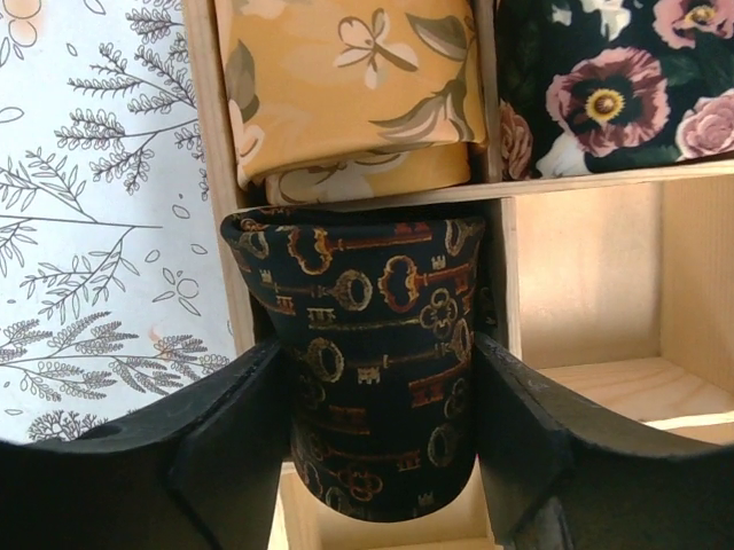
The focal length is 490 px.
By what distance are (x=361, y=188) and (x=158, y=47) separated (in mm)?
117

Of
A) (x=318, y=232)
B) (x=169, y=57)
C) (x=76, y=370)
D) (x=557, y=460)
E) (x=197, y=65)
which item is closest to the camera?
(x=557, y=460)

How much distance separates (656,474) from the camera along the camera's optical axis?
0.045 metres

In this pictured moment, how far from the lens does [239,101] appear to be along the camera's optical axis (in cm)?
10.8

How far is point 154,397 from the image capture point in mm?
201

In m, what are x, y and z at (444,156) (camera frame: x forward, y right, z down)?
(0.114, 0.018, -0.027)

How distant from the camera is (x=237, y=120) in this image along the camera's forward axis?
4.33 inches

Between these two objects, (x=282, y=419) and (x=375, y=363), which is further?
(x=282, y=419)

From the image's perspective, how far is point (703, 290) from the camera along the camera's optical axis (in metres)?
0.162

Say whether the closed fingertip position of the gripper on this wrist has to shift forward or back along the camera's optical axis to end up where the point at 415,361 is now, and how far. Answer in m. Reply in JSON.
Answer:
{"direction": "back", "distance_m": 0.044}

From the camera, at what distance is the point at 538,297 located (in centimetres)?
19.1

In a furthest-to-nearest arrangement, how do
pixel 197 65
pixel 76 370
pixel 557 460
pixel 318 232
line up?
pixel 76 370
pixel 197 65
pixel 318 232
pixel 557 460

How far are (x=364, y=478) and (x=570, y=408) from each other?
51mm

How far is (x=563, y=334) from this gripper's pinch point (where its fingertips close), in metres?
0.087

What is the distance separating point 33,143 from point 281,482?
0.496ft

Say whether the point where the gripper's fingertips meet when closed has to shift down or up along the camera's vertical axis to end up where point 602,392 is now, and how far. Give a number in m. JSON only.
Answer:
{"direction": "down", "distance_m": 0.020}

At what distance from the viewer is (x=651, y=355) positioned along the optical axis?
189 millimetres

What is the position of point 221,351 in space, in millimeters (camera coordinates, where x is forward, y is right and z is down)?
(198, -58, 30)

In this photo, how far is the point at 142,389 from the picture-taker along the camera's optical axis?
0.659ft

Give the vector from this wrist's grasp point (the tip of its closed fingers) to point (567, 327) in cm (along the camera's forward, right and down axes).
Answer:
(4.3, 7.7, 0.0)

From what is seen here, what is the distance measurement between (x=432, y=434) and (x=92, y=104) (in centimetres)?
16.6

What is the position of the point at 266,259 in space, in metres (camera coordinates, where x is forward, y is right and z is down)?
(0.103, -0.021, -0.003)

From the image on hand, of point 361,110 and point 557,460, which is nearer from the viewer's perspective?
point 557,460

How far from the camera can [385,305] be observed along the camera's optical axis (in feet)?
0.331

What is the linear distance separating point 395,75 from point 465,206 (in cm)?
4.0

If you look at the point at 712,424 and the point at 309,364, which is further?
the point at 712,424

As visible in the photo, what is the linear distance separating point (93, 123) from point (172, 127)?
2.9 cm
